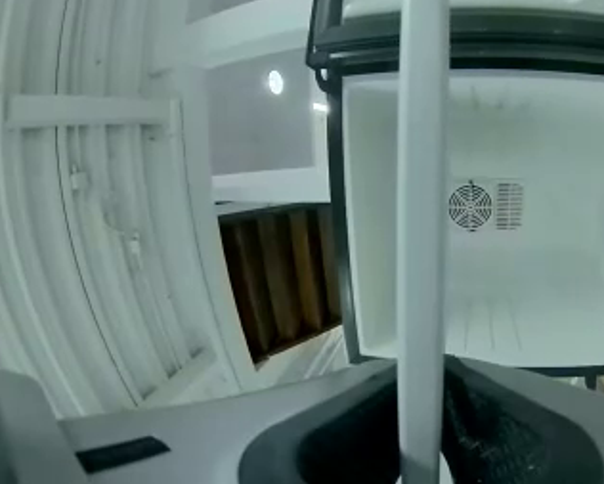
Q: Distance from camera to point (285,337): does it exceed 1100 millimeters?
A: Yep
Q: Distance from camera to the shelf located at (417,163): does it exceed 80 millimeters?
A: Nope
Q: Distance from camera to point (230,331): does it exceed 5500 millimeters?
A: Nope
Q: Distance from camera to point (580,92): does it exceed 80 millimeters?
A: Yep
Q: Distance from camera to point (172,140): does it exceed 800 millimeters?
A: Yep
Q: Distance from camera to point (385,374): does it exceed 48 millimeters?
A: Yep
